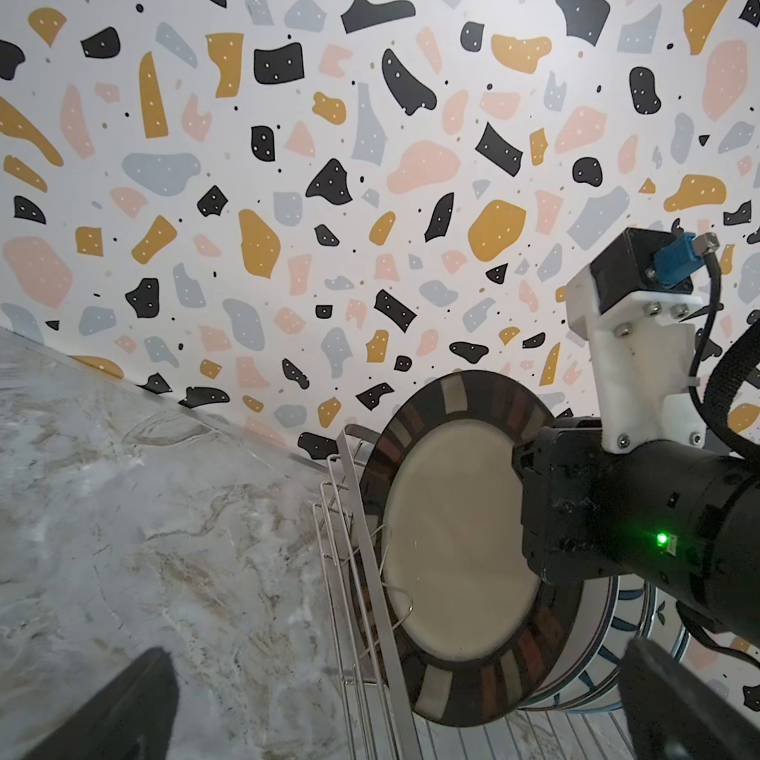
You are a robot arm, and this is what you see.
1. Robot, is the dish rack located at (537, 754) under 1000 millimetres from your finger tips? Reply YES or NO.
YES
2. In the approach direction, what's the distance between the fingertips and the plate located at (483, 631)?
14.3 centimetres
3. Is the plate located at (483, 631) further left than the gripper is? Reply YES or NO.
NO
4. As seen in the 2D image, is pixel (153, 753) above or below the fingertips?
below
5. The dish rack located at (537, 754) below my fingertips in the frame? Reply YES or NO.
YES
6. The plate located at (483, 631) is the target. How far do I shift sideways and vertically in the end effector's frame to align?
5.7 centimetres right, 16.9 centimetres down
